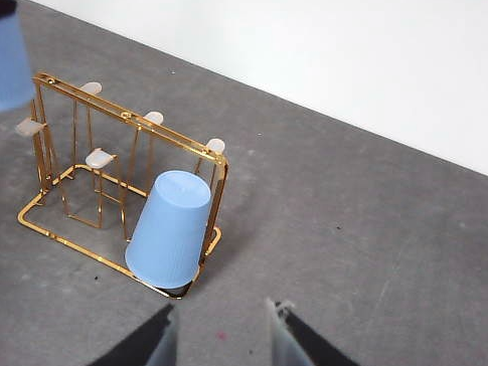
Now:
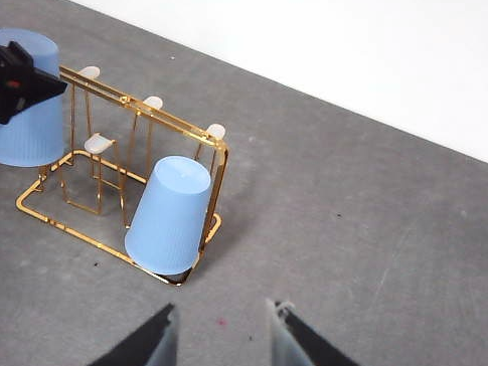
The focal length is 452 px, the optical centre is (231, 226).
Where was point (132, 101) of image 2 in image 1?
[133, 116]
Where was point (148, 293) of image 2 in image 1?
[149, 307]
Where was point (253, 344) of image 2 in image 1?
[253, 358]
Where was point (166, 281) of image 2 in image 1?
[167, 294]
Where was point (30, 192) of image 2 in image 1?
[31, 206]
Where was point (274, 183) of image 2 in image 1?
[273, 196]
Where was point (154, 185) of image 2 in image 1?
[154, 199]
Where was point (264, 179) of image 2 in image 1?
[263, 192]
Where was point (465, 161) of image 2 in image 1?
[463, 173]
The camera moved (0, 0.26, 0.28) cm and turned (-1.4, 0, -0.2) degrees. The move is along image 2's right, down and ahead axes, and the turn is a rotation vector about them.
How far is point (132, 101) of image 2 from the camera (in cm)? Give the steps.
Same point in image 1: (133, 116)
Lens distortion: small
Without the rotation = (133, 116) rotated by (1.4, 0, 0.2) degrees = (133, 104)
Parallax in y = 104 - 101 = 3 px, too small to triangulate
Depth ≈ 44.5 cm
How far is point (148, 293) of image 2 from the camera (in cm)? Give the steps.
Same point in image 1: (149, 307)
Lens distortion: small
Without the rotation = (149, 307) rotated by (1.4, 0, 0.2) degrees = (149, 295)
Parallax in y = 295 - 293 = 2 px, too small to triangulate
Depth ≈ 50.6 cm
